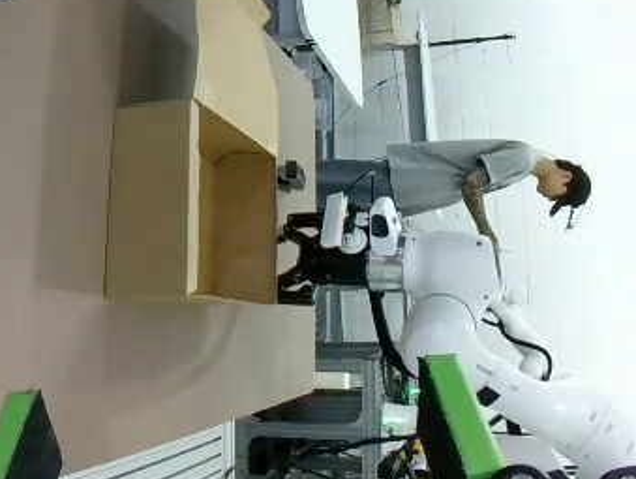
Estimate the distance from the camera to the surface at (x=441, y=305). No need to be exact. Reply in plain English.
From the lens, the surface at (x=441, y=305) is about 0.9 m away.

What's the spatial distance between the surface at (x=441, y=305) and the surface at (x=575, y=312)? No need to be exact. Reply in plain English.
Going straight from the surface at (x=441, y=305) to the surface at (x=575, y=312) covers 3.4 m.

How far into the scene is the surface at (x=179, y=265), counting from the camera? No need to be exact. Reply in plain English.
The z-distance from the camera to the surface at (x=179, y=265) is 0.6 m.

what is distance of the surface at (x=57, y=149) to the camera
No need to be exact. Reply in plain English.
From the lens, the surface at (x=57, y=149) is about 0.5 m away.

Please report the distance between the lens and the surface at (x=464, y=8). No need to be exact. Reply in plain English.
Looking through the camera, the surface at (x=464, y=8) is about 4.4 m away.

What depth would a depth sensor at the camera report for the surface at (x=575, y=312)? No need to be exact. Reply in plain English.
Seen from the camera, the surface at (x=575, y=312) lies at a depth of 4.0 m.

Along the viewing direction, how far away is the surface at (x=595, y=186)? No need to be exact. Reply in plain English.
In camera coordinates, the surface at (x=595, y=186) has a depth of 4.1 m.

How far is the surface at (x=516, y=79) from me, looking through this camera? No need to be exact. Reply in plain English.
The surface at (x=516, y=79) sits 4.3 m from the camera.

